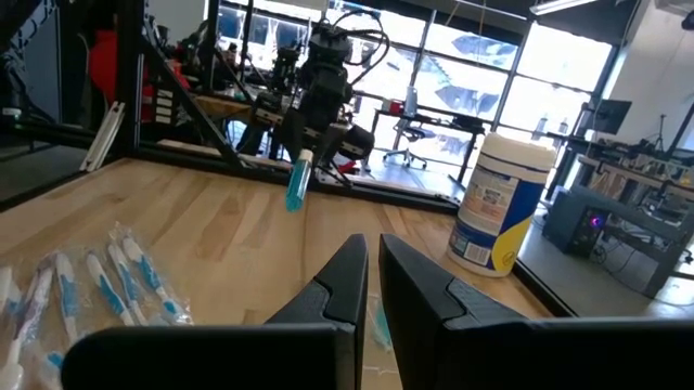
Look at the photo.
Should you shift left or right to be lined up with the small white-capped blue tube?

left

Determine if the end effector, advanced 60 cm along its pointing direction, would still be short of the small white-capped blue tube. Answer yes or no.

no

Find the distance between the blue-white toothbrush located at x=136, y=255 and the camera. Roughly is fine.

40 cm

On which side, left or right, of the fingers is the blue-white toothbrush located at x=136, y=255?

left

I'd like to know the vertical offset, gripper frame, from my fingers' line to the blue-white toothbrush located at x=136, y=255. Roughly is fine.

down 15 cm

